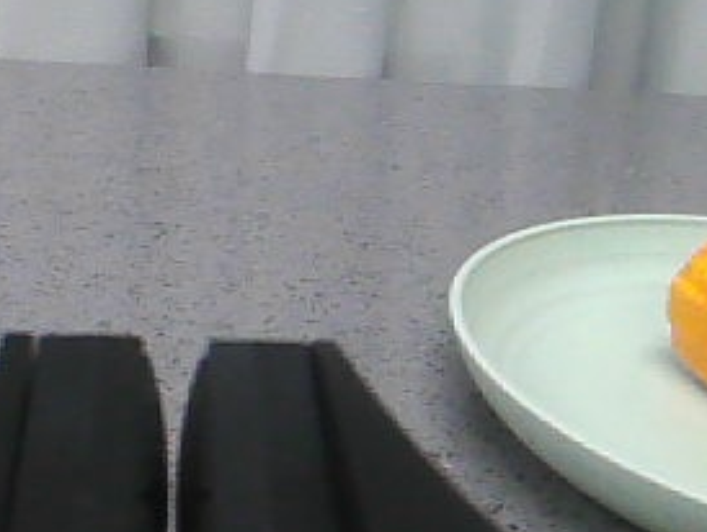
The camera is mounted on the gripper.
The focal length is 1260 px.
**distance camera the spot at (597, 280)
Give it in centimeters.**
44.0 centimeters

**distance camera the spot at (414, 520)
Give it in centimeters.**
8.7 centimeters

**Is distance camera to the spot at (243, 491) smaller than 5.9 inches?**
yep

